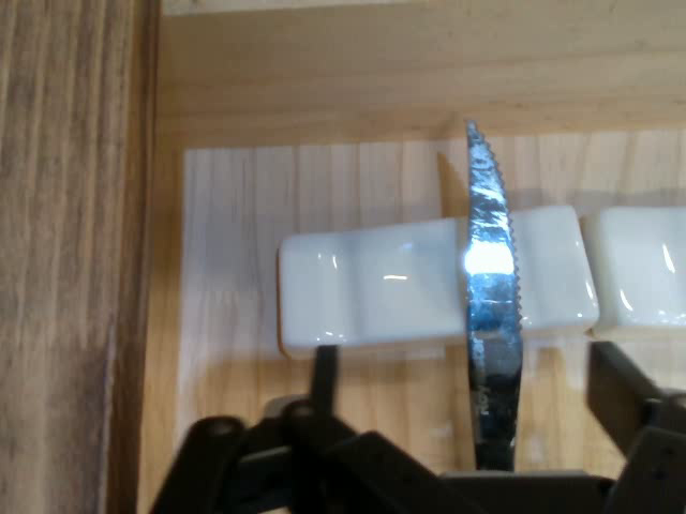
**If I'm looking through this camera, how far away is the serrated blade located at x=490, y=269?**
about 21.4 cm

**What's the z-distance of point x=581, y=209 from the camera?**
about 23.8 cm

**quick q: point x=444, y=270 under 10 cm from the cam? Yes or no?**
no

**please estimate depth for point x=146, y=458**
about 23.4 cm

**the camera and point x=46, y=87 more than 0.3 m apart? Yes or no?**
no

